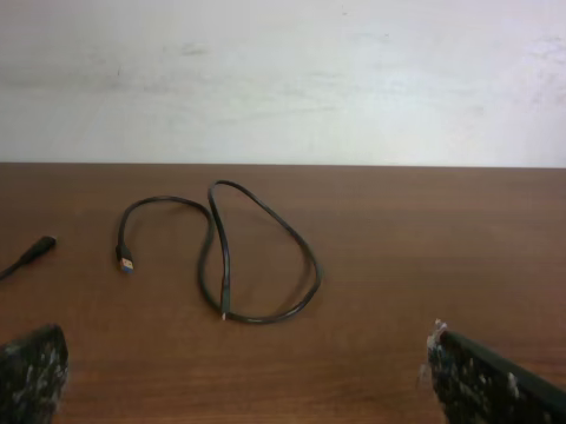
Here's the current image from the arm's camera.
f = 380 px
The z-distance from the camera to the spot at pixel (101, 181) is 21.3in.
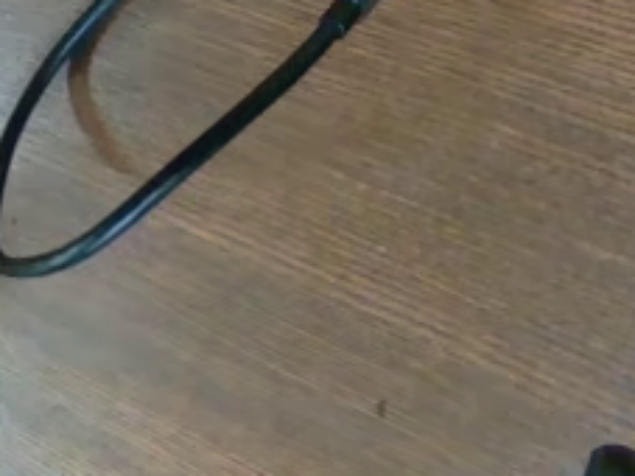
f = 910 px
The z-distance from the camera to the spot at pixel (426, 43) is 9.9in.
